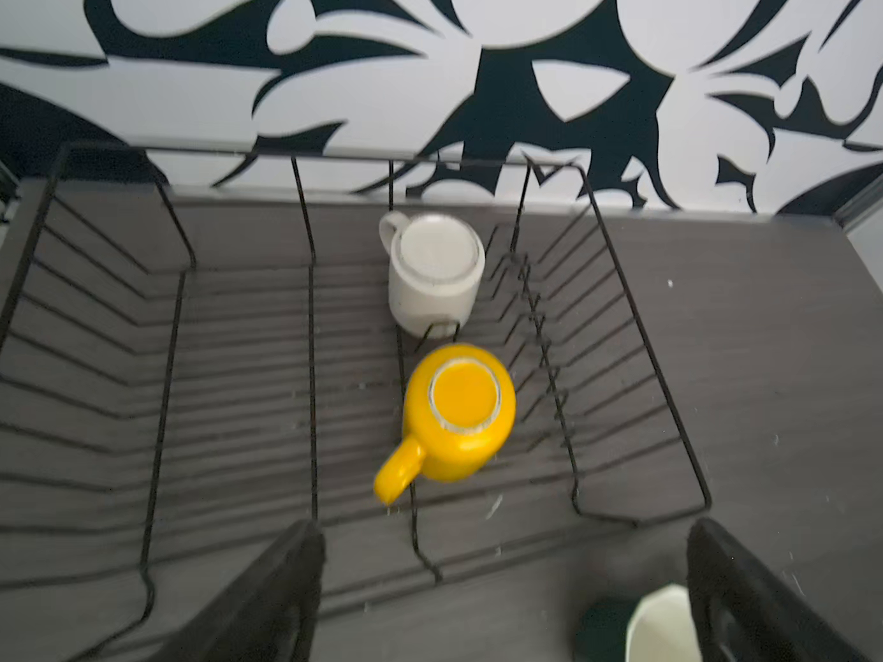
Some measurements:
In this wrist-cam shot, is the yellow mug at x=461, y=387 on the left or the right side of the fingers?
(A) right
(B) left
(B) left
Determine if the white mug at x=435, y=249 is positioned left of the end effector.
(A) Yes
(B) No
(A) Yes
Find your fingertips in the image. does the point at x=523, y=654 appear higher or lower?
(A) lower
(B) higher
(A) lower
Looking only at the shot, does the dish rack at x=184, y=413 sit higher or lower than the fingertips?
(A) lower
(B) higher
(B) higher
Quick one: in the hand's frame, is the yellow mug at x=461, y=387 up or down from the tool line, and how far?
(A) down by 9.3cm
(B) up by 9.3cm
(A) down by 9.3cm
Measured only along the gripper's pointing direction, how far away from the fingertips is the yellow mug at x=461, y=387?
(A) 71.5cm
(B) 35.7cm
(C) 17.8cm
(C) 17.8cm
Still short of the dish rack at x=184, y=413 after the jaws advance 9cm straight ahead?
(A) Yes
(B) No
(A) Yes
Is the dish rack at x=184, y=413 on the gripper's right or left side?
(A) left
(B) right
(A) left
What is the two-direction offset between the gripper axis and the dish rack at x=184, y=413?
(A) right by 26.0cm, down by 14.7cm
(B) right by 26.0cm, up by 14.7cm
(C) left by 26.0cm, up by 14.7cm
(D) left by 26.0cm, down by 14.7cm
(D) left by 26.0cm, down by 14.7cm
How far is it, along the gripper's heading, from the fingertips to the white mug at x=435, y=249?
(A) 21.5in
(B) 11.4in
(B) 11.4in
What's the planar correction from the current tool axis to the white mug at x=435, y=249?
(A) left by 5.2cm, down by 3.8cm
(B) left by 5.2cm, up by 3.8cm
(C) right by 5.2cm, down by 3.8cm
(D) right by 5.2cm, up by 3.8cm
(A) left by 5.2cm, down by 3.8cm
